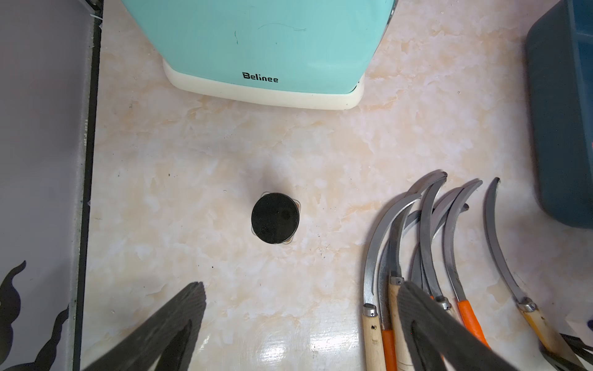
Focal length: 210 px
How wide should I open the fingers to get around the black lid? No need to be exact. The real-world width of the black lid is close to 4 centimeters.
